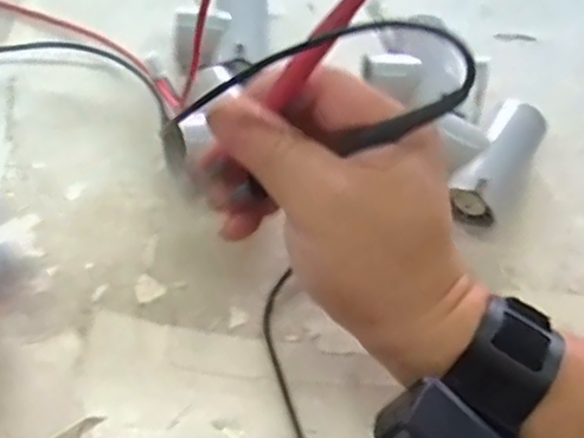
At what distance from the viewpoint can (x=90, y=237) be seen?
0.38 meters

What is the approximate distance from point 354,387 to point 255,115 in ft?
0.48

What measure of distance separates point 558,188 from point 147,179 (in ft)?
0.78

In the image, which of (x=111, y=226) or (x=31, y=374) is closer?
(x=31, y=374)

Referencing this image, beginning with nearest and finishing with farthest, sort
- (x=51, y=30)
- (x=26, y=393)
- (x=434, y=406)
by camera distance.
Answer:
1. (x=434, y=406)
2. (x=26, y=393)
3. (x=51, y=30)

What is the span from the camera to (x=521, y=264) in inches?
15.38

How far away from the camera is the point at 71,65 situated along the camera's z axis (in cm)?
43.2

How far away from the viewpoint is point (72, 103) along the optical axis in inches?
16.55

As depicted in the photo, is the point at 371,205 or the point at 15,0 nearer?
the point at 371,205

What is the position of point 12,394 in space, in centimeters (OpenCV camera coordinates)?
(-13.2, 8.3, 33.5)

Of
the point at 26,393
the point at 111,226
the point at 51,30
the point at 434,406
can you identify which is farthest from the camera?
the point at 51,30

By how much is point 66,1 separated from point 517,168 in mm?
300

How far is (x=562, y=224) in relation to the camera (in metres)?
0.41

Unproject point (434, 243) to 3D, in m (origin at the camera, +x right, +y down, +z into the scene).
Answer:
(0.057, 0.010, 0.286)

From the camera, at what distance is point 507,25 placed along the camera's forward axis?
0.48 m

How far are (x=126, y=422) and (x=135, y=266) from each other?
0.08 m

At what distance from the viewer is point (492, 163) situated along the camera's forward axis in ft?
1.25

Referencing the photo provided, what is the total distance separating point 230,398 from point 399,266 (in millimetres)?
116

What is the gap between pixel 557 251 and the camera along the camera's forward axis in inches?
15.67

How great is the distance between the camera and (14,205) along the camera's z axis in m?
0.39

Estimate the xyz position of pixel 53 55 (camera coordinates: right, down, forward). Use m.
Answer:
(-0.147, -0.101, 0.438)

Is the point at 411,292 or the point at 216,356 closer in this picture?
the point at 411,292

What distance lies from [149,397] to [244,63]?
19.3 cm
